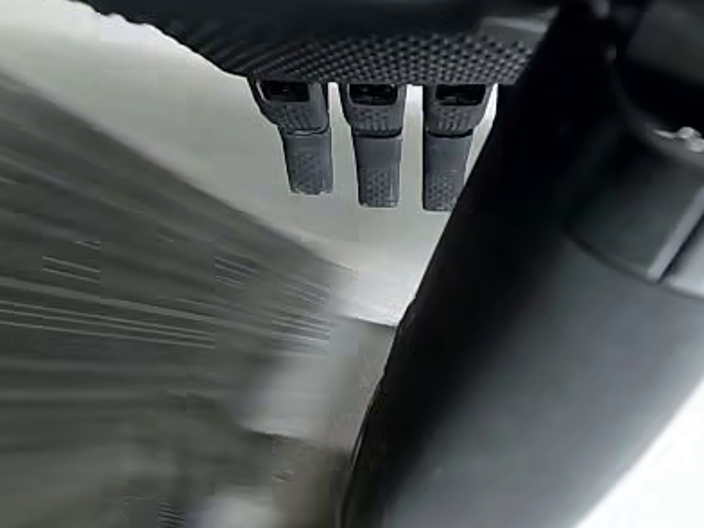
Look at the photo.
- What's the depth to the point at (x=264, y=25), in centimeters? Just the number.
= 6.0
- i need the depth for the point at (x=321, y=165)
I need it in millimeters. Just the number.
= 155
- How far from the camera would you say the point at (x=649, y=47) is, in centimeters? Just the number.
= 3.7
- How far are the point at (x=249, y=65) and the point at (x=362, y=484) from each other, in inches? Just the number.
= 2.4
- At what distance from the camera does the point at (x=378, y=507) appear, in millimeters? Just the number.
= 65
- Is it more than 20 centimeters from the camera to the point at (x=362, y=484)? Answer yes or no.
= No
